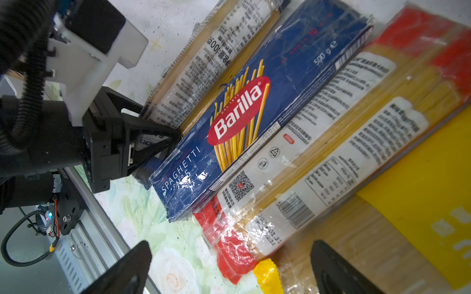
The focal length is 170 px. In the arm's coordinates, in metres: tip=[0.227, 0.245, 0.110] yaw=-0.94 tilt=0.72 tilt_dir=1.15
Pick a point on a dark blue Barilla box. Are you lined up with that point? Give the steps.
Dark blue Barilla box: pixel (254, 109)
Spot straight below the gripper: (257, 222)
Error right in the picture: about 0.002 m
Error up in the picture: about 0.100 m
Picture right, in the arm's axes = (cos(yaw), sin(yaw)) = (cos(-0.94), sin(-0.94)) = (0.590, -0.808)
Picture up, in the arm's axes = (-sin(yaw), cos(yaw)) = (0.808, 0.590)
Move = error right * picture right + error up * picture up = 0.002 * (0.590, -0.808) + 0.100 * (0.808, 0.590) = (0.082, 0.057) m
New position = tip + move = (0.227, 0.245) + (0.082, 0.057) = (0.309, 0.302) m
Length of the move = sqrt(0.082^2 + 0.057^2) = 0.100 m
Lined up (within 0.02 m)? 0.100 >= 0.02, so no
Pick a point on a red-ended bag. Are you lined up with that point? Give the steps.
Red-ended bag: pixel (318, 142)
Spot straight below the gripper: (257, 222)
Error right in the picture: about 0.056 m
Error up in the picture: about 0.068 m
Picture right, in the arm's axes = (cos(yaw), sin(yaw)) = (cos(-0.94), sin(-0.94)) = (0.590, -0.808)
Picture up, in the arm's axes = (-sin(yaw), cos(yaw)) = (0.808, 0.590)
Move = error right * picture right + error up * picture up = 0.056 * (0.590, -0.808) + 0.068 * (0.808, 0.590) = (0.088, -0.005) m
New position = tip + move = (0.227, 0.245) + (0.088, -0.005) = (0.315, 0.240) m
Length of the move = sqrt(0.088^2 + (-0.005)^2) = 0.088 m
Lined up (within 0.02 m)? 0.088 >= 0.02, so no
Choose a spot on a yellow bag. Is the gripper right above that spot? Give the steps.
Yellow bag: pixel (420, 190)
Spot straight below the gripper: (257, 222)
Error right in the picture: about 0.120 m
Error up in the picture: about 0.030 m
Picture right, in the arm's axes = (cos(yaw), sin(yaw)) = (cos(-0.94), sin(-0.94)) = (0.590, -0.808)
Picture up, in the arm's axes = (-sin(yaw), cos(yaw)) = (0.808, 0.590)
Move = error right * picture right + error up * picture up = 0.120 * (0.590, -0.808) + 0.030 * (0.808, 0.590) = (0.095, -0.079) m
New position = tip + move = (0.227, 0.245) + (0.095, -0.079) = (0.322, 0.166) m
Length of the move = sqrt(0.095^2 + (-0.079)^2) = 0.124 m
Lined up (within 0.02 m)? 0.124 >= 0.02, so no
